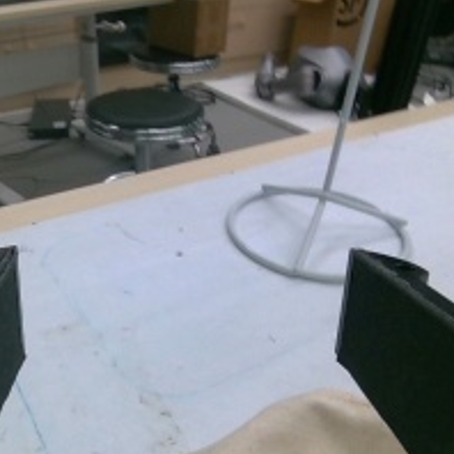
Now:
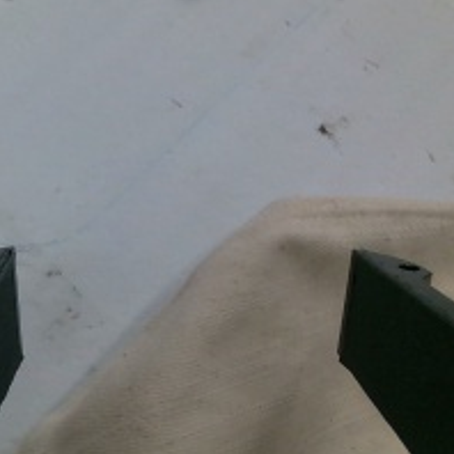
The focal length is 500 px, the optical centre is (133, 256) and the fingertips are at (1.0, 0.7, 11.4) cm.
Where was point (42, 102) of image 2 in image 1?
[184, 315]
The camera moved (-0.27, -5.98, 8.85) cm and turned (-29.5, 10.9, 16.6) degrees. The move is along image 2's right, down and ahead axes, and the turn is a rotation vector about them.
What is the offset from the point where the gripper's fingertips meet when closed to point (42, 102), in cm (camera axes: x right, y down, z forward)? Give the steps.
Same point in image 1: (184, 315)
Lens distortion: small
Without the rotation = (184, 315) rotated by (29.5, -10.9, -16.6) degrees = (64, 45)
Shift in y = 45 - 102 = -57 px
Pixels from centre = 45 - 256 = -211 px
Depth = (focal length * move down - pixels from centre * move ahead) / shift = (500 * (-5.98) - (-211) * 8.85) / (-57) = (-2990 - (-1867.35)) / (-57) = -1122.65 / (-57) = 19.7 cm
Right of the camera = (x - centre x) * depth / focal length = (42 - 133) * 19.7 / 500 = -3.6 cm
Down from the camera = (y - centre y) * depth / focal length = (102 - 256) * 19.7 / 500 = -6.1 cm
Offset = (right, down, depth) - fingertips = (-3.6, -6.1, 19.7) - (1.0, 0.7, 11.4) = (-4.6, -6.8, 8.3) cm
Between the fingers? no
